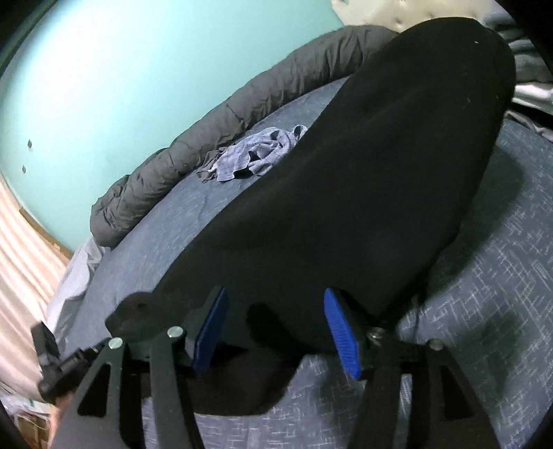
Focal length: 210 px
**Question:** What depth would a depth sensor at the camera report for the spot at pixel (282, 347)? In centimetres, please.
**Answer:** 14.4 centimetres.

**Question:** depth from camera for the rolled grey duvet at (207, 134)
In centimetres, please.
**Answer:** 70.5 centimetres.

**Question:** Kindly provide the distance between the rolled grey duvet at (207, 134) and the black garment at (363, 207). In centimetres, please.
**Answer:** 76.3 centimetres.

